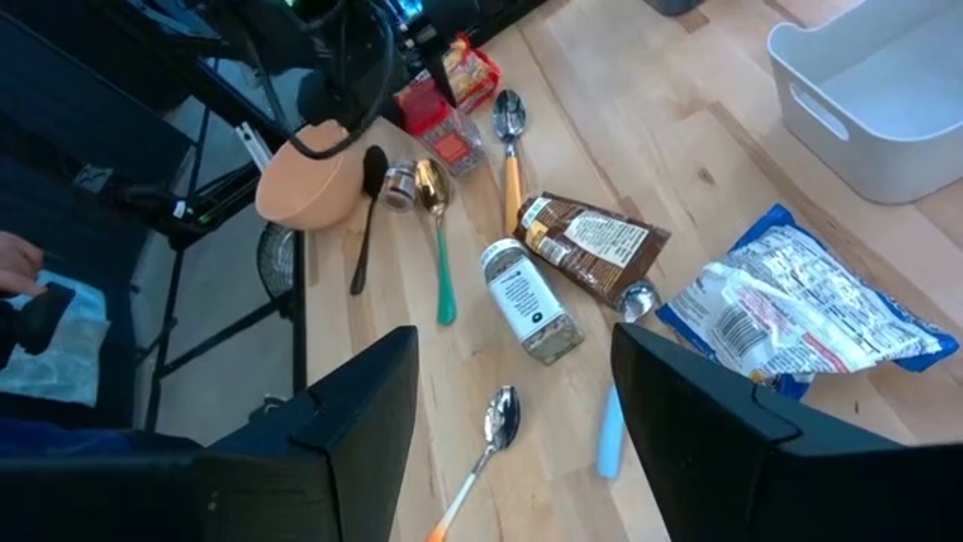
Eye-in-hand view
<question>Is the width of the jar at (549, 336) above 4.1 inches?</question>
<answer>no</answer>
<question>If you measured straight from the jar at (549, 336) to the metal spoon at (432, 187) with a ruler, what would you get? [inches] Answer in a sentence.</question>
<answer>The distance is about 9.6 inches.</answer>
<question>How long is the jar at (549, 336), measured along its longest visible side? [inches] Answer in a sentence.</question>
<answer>I make the jar at (549, 336) about 4.4 inches.</answer>
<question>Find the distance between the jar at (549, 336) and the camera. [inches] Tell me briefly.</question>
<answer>14.8 inches or so.</answer>
